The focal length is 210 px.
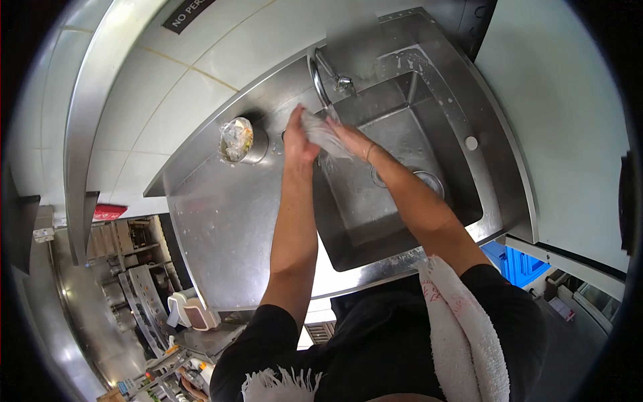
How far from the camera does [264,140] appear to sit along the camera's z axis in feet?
2.213

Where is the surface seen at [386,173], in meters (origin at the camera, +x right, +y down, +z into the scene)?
(0.144, -0.065, 0.433)

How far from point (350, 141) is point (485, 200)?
443 millimetres

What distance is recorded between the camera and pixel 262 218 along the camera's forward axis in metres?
0.713

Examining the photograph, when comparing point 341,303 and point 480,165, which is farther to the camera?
point 341,303

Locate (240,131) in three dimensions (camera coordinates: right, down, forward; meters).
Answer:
(-0.261, -0.235, 0.611)

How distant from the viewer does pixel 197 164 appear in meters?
0.805

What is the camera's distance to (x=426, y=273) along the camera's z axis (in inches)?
10.12

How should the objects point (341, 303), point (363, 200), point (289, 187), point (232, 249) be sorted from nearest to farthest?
point (289, 187)
point (341, 303)
point (232, 249)
point (363, 200)

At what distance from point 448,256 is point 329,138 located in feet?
1.199

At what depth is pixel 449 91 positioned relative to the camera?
18.40 inches

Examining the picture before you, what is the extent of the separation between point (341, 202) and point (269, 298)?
615 mm

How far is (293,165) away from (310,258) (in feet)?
0.648

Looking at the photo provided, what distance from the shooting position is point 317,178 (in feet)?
2.981

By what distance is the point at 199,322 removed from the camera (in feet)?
4.075

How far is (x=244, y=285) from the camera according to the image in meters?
0.764

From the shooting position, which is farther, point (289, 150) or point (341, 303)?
point (341, 303)

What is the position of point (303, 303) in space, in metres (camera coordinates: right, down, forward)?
(-0.032, 0.193, 0.363)

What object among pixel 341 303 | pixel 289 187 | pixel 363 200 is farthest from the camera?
pixel 363 200

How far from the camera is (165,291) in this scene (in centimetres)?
197.9

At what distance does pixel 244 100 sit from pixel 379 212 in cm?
70.0

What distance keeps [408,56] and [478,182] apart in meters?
0.455
